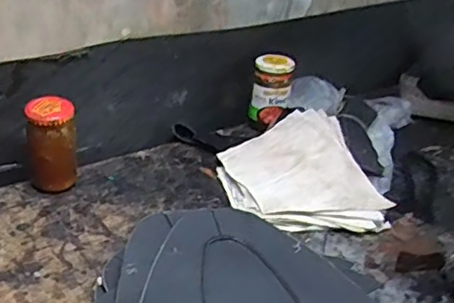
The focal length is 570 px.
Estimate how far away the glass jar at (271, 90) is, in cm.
89.7
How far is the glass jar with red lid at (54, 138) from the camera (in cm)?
74.1
